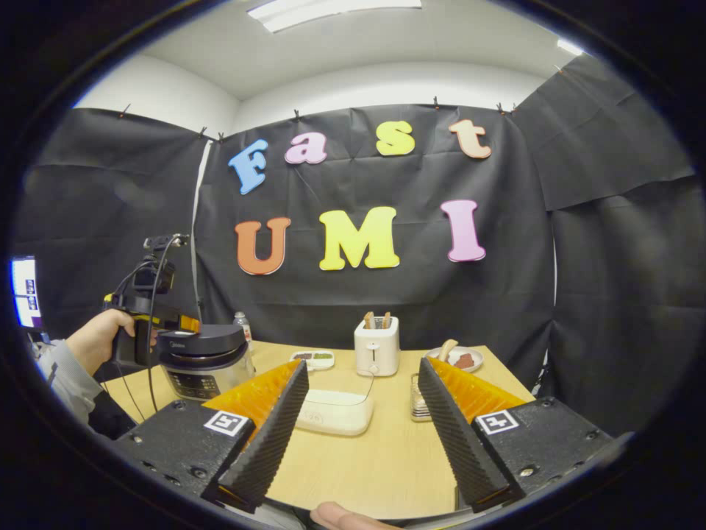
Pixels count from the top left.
**Figure out whether the surface at (343, 225) or the surface at (306, 356) is nearer the camera.**
the surface at (306, 356)

**How far is the surface at (430, 304) from where the picture was taken? Give it in inches.**
37.7 inches

**What's the depth to the surface at (191, 345)? Give it in inches.**
14.9 inches

**For this image, is the surface at (388, 206) less than 64 inches away from the camera? (Y/N)**
Y

**So is the surface at (300, 319) further from the camera than 20 inches, would you say? (Y/N)**
Y

**Need depth of the surface at (457, 314) from the camera. Give it in inches.**
36.5 inches

